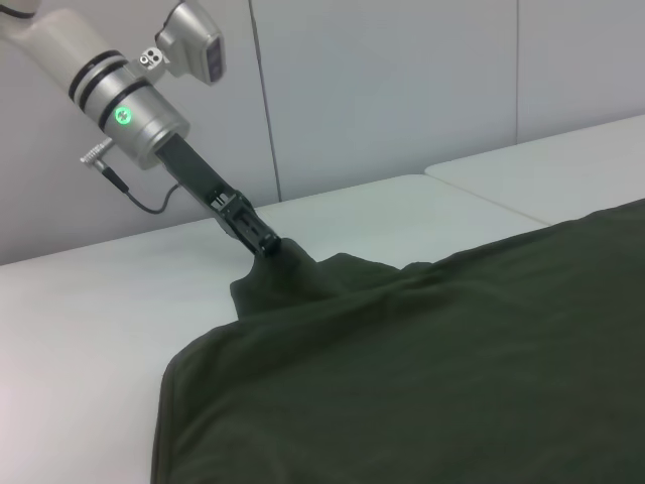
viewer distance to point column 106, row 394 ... 45 centimeters
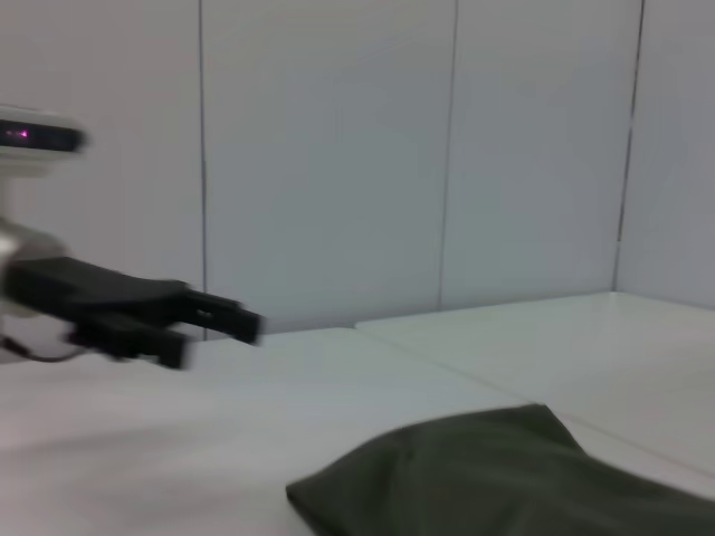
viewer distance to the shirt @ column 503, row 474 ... 51 centimeters
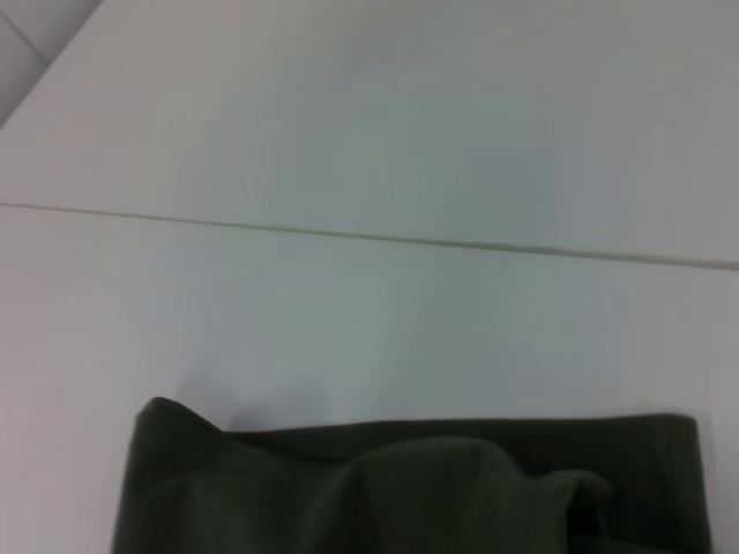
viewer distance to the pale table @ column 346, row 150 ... 48 centimeters
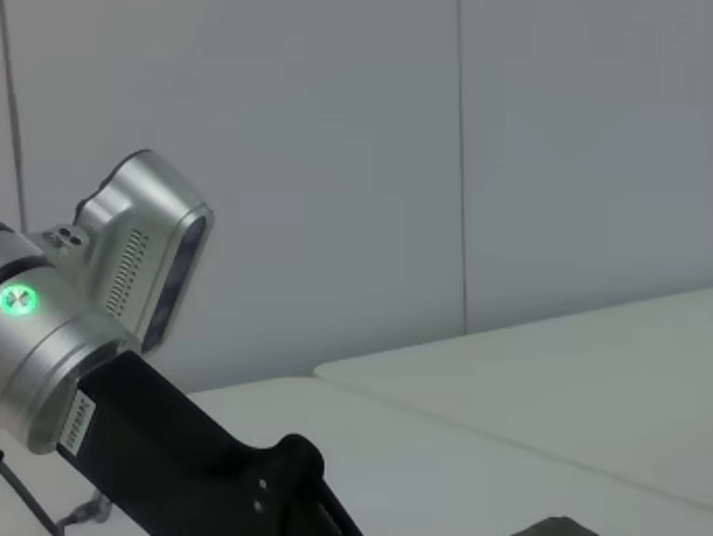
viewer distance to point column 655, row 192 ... 123 centimeters
